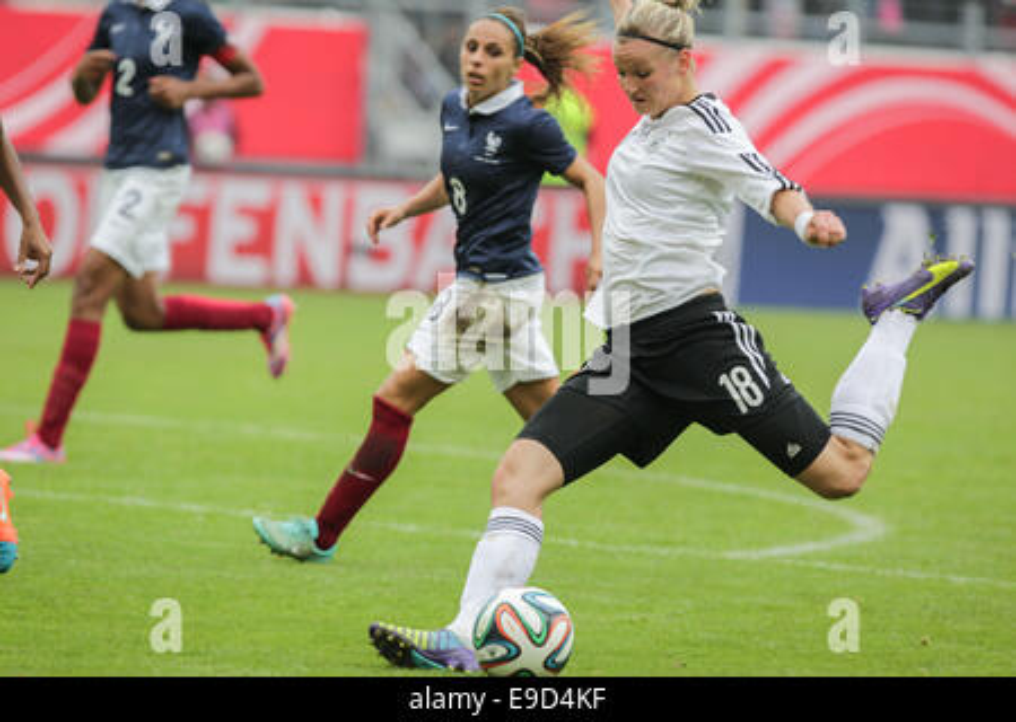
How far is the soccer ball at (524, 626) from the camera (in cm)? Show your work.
Edges: (473, 632), (575, 632)
Real span ~ 31.0 cm
Span in pixels = 575 - 473 = 102 px
Focal length ~ 3610 px
Distance = focal length * real span / span in pixels = 3610 * 31.0 / 102 = 1097.2 cm
